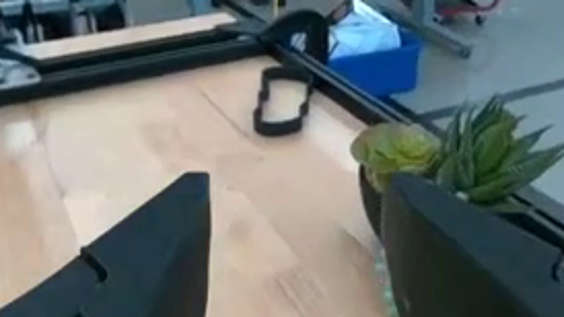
> For this image, determine the depth of pixel (x=525, y=287).
approximately 7.1 centimetres
> For this image, determine the depth of pixel (x=200, y=97).
approximately 70.8 centimetres
> For this image, determine the depth of pixel (x=165, y=132).
approximately 64.1 centimetres
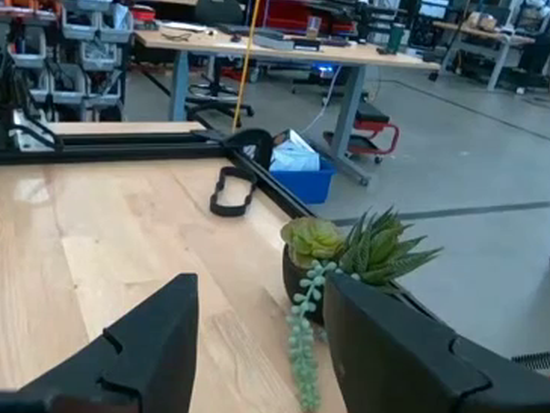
> For this image, determine the depth of pixel (x=380, y=41).
approximately 349.4 centimetres
> For this image, determine the depth of pixel (x=79, y=100).
approximately 212.3 centimetres
> For this image, determine the depth of pixel (x=108, y=47).
approximately 208.2 centimetres
